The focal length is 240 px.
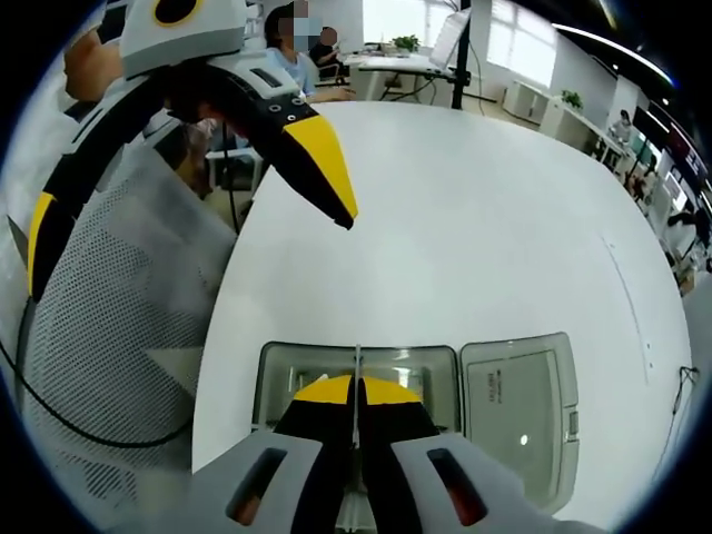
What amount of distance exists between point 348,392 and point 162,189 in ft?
0.752

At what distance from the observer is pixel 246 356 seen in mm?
165

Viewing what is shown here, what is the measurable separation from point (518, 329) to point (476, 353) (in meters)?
0.079

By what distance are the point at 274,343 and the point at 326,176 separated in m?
0.096

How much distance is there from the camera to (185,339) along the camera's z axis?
6.53 inches

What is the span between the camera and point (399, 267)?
0.209 m

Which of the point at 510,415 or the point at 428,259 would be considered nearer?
the point at 510,415

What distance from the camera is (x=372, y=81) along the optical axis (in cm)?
154.9

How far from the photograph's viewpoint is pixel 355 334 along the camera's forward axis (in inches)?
6.92

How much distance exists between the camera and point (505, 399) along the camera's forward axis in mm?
118

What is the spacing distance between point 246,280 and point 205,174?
0.962 metres

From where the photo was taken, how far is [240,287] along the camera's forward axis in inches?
7.91

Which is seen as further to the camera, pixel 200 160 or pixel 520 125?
pixel 520 125

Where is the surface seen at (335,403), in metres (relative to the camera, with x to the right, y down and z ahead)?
(-0.008, 0.051, 0.082)

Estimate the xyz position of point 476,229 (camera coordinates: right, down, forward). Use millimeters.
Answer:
(133, -47, 235)

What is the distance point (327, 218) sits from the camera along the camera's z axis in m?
0.246

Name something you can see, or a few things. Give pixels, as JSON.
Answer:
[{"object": "thin clear divider", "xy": [358, 358]}, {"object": "box", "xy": [279, 378]}]

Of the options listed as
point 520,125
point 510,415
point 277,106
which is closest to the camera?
point 277,106
